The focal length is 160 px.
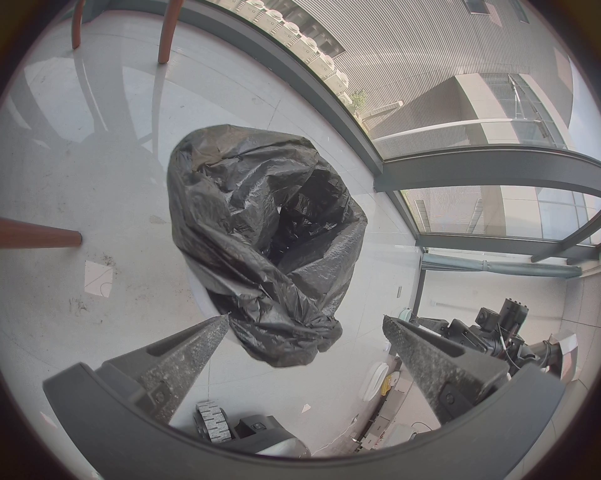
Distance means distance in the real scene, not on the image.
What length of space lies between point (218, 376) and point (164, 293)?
0.274 metres

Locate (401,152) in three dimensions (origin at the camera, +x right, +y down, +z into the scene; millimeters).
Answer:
(521, -454, 693)

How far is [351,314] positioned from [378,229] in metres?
0.509

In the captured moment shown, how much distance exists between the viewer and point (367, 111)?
522mm

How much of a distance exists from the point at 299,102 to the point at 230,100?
0.821ft

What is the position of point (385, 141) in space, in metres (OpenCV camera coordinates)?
(0.412, -0.480, 0.662)

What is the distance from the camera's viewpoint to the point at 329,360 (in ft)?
2.179

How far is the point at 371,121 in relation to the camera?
1.866 feet

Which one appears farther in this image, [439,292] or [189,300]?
[439,292]

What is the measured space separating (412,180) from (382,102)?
393 mm

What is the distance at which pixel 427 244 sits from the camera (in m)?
1.710

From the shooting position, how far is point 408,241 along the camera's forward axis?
149.1 cm

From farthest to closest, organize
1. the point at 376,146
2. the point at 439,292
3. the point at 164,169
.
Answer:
the point at 439,292 > the point at 376,146 > the point at 164,169

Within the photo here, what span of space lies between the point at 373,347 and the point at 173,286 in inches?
56.05

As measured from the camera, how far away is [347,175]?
2.121ft

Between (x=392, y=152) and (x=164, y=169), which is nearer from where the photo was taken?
(x=164, y=169)

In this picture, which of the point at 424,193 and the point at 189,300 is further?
the point at 424,193

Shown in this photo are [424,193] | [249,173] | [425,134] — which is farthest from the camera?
[424,193]

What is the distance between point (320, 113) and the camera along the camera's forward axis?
51.0 cm

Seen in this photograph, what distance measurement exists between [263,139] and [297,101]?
0.479m

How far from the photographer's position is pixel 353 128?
0.574 meters

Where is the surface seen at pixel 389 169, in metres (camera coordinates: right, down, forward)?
(0.477, -0.381, 0.770)

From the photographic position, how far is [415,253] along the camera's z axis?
6.121ft
